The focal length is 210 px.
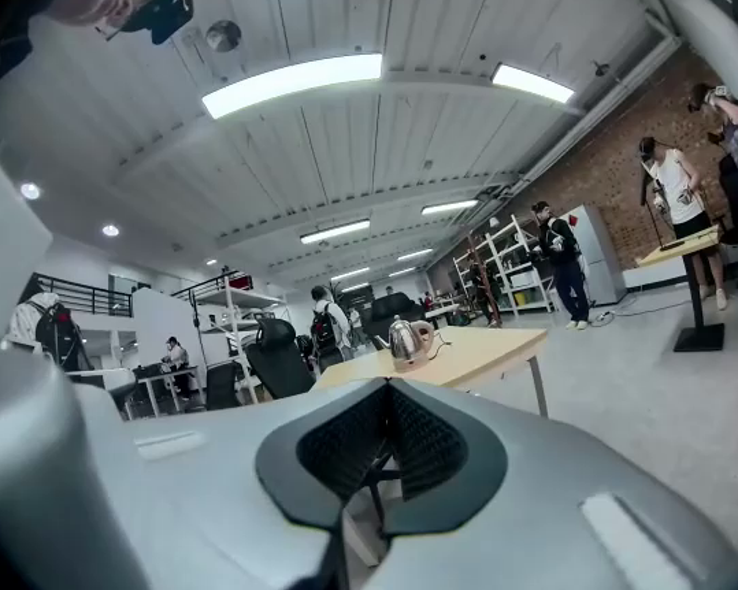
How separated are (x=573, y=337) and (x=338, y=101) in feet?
9.037

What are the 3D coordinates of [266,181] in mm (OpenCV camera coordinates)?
(-984, -1043, 1699)

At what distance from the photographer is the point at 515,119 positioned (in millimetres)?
1390

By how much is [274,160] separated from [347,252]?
237.5cm

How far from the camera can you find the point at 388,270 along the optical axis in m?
4.419

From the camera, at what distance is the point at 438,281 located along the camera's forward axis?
14.196ft

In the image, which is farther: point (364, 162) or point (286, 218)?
point (286, 218)

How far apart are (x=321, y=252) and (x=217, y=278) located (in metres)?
3.825

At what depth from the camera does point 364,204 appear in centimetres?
238.2

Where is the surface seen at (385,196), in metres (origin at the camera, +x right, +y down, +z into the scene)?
(0.188, -1.229, 2.398)

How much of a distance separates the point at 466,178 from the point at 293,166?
2.265 metres

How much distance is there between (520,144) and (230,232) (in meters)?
3.792

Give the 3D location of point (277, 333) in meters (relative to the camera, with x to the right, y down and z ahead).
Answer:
(-0.370, 0.155, 0.805)

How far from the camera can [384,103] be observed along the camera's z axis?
46.67 inches

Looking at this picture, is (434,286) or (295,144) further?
(434,286)

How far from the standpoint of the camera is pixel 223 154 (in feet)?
4.067

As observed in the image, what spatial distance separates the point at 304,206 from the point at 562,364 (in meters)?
2.926

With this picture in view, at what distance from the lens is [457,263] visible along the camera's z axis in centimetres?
388.9

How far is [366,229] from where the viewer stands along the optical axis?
3.383 m

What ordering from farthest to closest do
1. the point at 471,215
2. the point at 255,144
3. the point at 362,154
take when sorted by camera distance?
the point at 471,215 > the point at 362,154 > the point at 255,144

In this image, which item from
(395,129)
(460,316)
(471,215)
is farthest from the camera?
(460,316)

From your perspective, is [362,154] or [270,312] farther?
[270,312]

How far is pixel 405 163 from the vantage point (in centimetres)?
195.0
